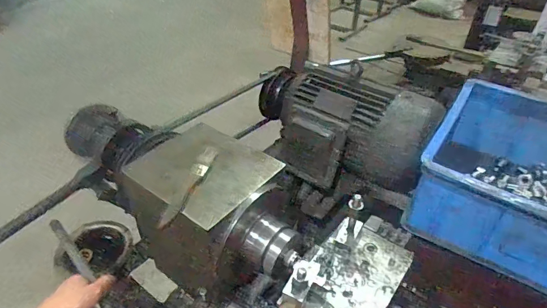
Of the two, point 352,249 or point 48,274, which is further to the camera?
point 48,274

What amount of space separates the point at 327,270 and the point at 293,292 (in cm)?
8.4

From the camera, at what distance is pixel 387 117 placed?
0.693 metres

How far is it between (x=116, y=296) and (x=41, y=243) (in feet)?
0.536

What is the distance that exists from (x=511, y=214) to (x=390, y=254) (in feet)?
0.647

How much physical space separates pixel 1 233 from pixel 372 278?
540 mm

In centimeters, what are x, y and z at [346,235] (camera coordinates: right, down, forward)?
(10.6, 11.8, 55.1)

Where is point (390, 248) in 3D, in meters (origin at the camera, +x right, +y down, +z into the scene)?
(0.170, 0.138, 0.552)

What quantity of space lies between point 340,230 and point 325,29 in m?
0.594

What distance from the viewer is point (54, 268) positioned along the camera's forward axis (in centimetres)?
70.3

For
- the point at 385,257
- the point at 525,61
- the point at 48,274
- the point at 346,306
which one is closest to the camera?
the point at 346,306

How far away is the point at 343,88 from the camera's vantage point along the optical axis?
748mm

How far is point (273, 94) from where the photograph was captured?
34.37 inches

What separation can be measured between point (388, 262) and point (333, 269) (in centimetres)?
8.1

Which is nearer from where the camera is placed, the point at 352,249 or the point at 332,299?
the point at 332,299

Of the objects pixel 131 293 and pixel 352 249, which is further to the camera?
pixel 131 293

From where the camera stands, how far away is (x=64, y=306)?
1.585 ft

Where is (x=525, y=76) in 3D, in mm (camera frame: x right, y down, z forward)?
(754, -232, 1135)

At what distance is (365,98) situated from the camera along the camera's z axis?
2.386 feet

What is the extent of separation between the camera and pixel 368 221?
2.011 feet

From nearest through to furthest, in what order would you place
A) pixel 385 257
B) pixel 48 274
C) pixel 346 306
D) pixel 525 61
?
pixel 346 306 < pixel 385 257 < pixel 48 274 < pixel 525 61

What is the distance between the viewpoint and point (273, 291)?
49.2 cm

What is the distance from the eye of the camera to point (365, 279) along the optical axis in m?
0.512
